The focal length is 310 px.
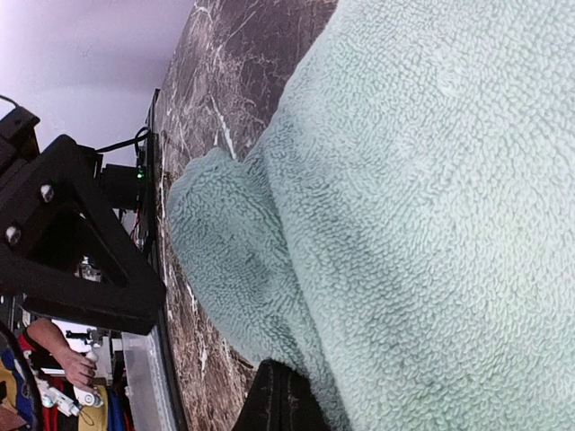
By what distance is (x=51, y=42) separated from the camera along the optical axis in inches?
14.39

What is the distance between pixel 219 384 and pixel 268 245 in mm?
127

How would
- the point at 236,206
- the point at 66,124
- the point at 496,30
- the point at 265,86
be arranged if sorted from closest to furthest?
the point at 496,30 → the point at 236,206 → the point at 265,86 → the point at 66,124

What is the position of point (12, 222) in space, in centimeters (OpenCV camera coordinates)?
(-9.9, 0.2, 8.4)

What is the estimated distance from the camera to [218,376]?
0.17 meters

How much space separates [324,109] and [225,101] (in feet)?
0.44

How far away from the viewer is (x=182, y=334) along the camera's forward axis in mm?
237

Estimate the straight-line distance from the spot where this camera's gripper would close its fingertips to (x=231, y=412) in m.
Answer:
0.09

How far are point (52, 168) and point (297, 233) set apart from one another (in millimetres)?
99

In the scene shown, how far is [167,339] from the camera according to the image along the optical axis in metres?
0.28

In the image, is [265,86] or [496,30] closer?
[496,30]

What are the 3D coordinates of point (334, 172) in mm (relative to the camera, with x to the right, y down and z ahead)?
(14, -11, 76)

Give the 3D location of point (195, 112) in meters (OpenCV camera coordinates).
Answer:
(-0.075, -0.093, 0.258)

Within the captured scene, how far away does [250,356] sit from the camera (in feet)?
0.32

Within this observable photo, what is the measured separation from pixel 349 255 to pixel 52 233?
0.13m

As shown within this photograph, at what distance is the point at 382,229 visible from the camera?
63 mm

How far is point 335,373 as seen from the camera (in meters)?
0.06

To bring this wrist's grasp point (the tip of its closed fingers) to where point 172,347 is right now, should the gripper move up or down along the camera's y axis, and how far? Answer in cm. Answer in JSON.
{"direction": "down", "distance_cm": 7.3}

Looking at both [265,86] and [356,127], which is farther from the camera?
[265,86]

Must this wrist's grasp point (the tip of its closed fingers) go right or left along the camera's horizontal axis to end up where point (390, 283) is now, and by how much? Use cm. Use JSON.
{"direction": "right", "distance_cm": 2.2}

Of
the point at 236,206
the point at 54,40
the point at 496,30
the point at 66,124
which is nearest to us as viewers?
the point at 496,30

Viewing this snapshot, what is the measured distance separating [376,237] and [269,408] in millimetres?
49

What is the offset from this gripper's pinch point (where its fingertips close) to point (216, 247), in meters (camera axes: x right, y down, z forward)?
(-0.023, -0.041, 0.015)

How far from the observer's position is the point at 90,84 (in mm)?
459

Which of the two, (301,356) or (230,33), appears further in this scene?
(230,33)

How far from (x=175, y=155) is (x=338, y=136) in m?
0.26

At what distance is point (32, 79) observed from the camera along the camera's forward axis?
405 millimetres
